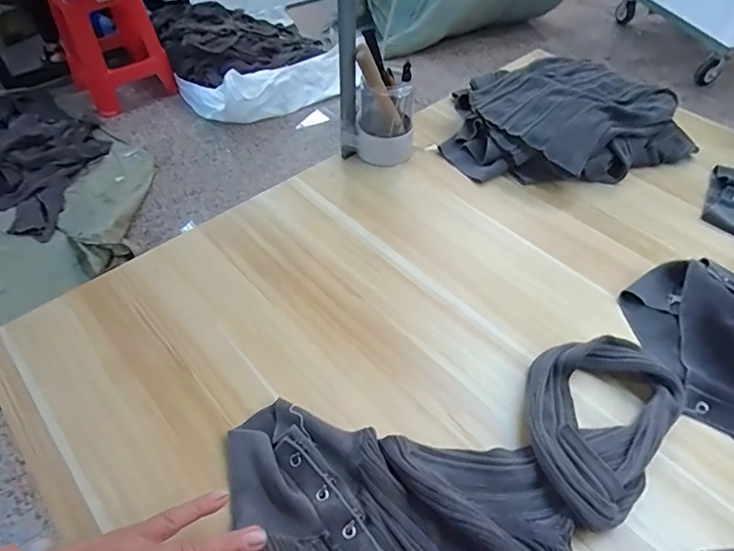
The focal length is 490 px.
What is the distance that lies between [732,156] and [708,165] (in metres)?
0.04

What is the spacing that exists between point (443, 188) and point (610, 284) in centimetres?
24.4

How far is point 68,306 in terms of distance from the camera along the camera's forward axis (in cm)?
51.5

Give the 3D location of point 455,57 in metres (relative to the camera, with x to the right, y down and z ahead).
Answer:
(0.458, -1.124, 2.501)

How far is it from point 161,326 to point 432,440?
301 millimetres

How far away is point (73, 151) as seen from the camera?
176.5cm

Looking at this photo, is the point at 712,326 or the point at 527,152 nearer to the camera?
the point at 712,326

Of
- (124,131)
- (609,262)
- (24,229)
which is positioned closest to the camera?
(609,262)

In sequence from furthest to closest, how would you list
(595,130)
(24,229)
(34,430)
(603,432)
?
(24,229), (595,130), (34,430), (603,432)

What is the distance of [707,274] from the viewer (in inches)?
20.31

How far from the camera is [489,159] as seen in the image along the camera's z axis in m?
0.68

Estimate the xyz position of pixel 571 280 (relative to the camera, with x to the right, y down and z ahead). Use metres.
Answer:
(0.235, 0.006, 0.558)

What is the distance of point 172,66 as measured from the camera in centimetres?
207.0

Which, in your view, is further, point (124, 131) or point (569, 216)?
point (124, 131)

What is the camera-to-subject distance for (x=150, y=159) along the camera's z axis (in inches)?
73.26

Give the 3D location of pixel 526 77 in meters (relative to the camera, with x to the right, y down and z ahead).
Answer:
(0.237, -0.294, 0.722)

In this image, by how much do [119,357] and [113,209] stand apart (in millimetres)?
1327

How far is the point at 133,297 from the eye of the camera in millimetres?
523

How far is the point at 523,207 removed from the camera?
63.1 centimetres

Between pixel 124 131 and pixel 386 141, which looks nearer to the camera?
pixel 386 141

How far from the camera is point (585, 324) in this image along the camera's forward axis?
0.53 m

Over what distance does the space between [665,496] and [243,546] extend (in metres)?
0.34

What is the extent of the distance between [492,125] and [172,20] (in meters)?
2.04
